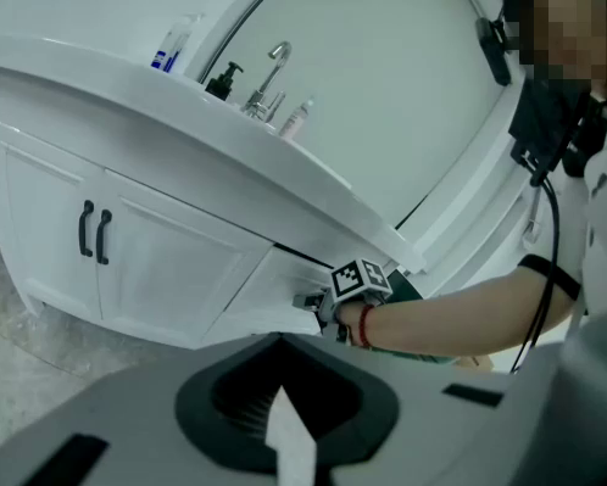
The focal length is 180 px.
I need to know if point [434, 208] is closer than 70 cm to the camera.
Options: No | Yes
No
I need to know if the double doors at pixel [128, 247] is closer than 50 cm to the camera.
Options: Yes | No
Yes
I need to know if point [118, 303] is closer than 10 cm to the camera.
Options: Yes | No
No
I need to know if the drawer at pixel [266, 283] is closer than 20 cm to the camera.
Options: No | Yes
No
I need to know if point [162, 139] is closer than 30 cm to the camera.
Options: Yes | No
Yes
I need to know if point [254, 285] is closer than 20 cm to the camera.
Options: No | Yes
No
